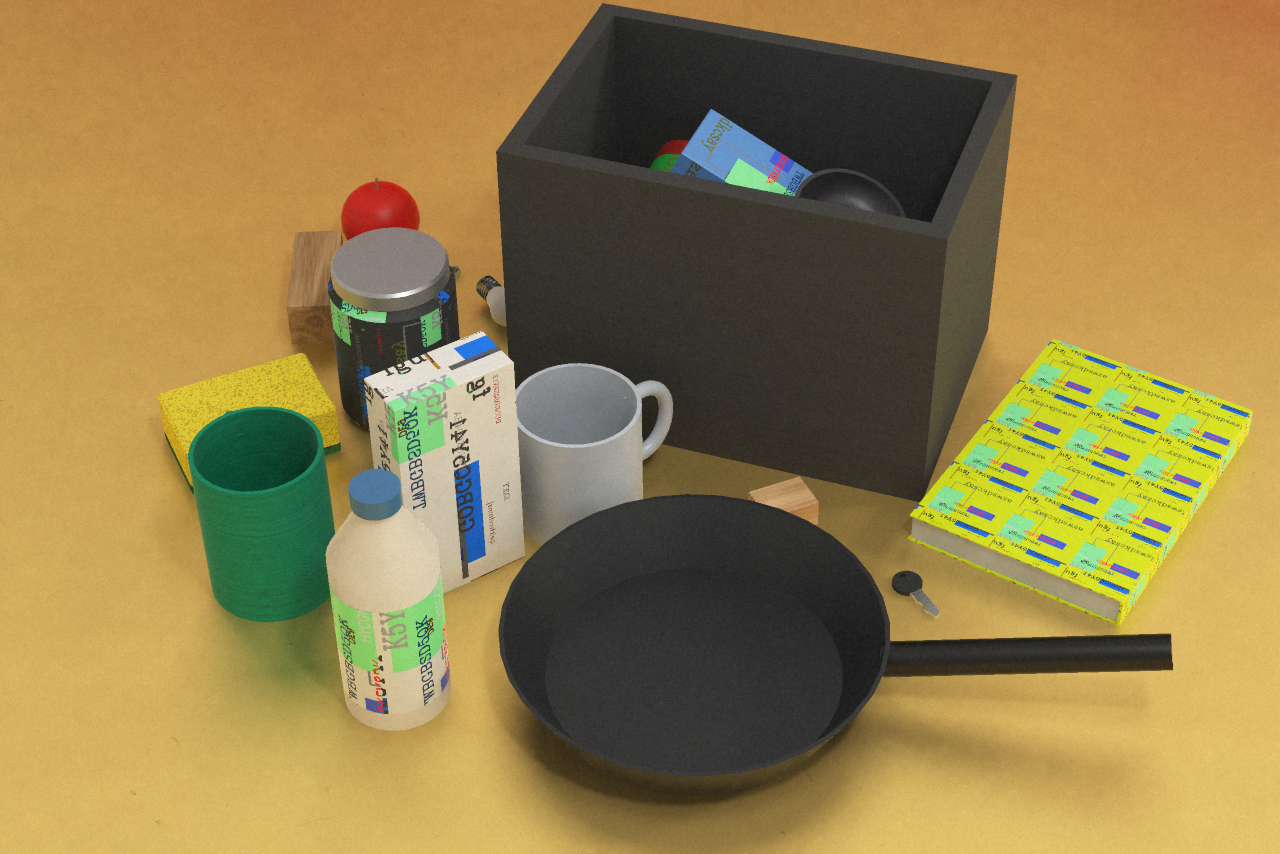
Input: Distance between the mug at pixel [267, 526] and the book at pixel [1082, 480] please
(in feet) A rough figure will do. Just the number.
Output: 2
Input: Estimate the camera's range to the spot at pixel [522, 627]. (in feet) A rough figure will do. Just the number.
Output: 5
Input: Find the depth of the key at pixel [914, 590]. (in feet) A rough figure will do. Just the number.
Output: 5
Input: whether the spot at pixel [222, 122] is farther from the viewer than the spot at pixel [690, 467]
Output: yes
